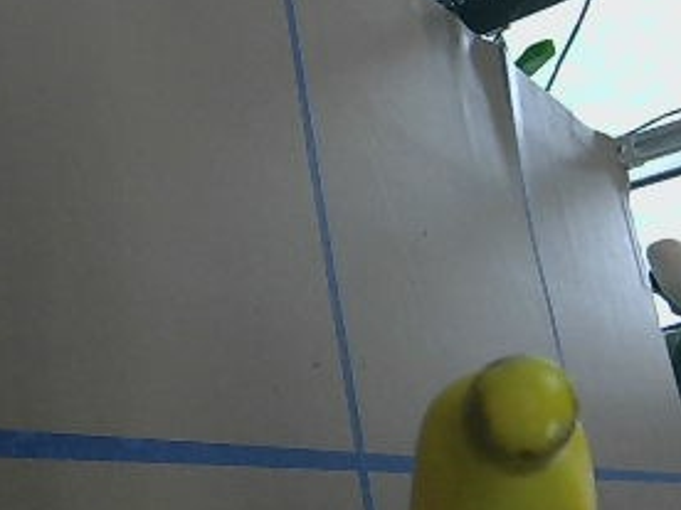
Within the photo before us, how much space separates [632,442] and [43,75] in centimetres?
80.8

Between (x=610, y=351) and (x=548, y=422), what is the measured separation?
3.285 ft

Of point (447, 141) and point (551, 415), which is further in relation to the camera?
point (447, 141)

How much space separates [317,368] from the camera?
635mm

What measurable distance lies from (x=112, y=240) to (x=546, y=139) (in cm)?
75.5

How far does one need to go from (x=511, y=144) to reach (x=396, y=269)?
13.61 inches

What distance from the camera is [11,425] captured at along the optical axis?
0.42m

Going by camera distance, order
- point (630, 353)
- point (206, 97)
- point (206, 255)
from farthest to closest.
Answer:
point (630, 353)
point (206, 97)
point (206, 255)

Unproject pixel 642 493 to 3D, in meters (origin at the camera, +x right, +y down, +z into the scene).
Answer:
(0.280, 0.222, 1.125)

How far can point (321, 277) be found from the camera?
2.201ft

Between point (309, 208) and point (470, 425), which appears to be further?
point (309, 208)

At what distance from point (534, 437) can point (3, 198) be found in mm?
312

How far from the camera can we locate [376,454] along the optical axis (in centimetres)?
67.0

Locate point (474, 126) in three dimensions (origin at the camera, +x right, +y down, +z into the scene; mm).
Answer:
(114, -110, 991)

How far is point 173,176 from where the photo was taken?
0.56 metres

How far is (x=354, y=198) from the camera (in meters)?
0.74

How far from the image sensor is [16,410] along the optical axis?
0.42 m

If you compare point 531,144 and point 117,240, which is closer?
point 117,240

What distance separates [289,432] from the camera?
59.4cm

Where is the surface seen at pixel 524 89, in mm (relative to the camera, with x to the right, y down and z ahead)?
(182, -165, 1162)

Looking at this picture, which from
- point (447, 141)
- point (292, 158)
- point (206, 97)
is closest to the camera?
point (206, 97)

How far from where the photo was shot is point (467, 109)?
38.97 inches

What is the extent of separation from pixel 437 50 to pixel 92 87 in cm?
49.3
